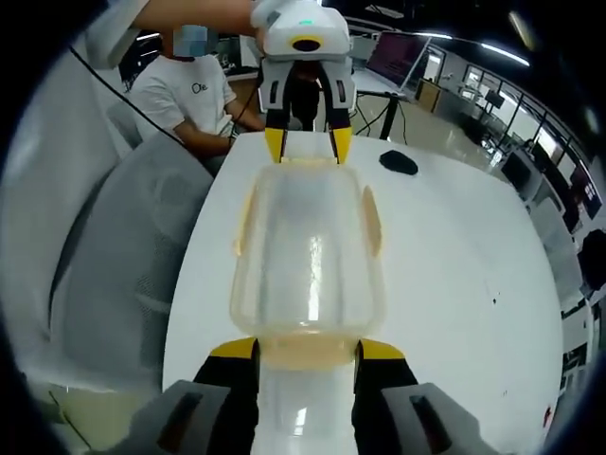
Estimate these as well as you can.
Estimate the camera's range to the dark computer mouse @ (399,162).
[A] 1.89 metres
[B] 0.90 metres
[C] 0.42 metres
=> C
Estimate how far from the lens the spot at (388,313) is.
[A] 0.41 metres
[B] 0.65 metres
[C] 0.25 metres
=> C
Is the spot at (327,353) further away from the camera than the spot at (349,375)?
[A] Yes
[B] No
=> B
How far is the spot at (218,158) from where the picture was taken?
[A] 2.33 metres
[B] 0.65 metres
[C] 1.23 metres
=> B
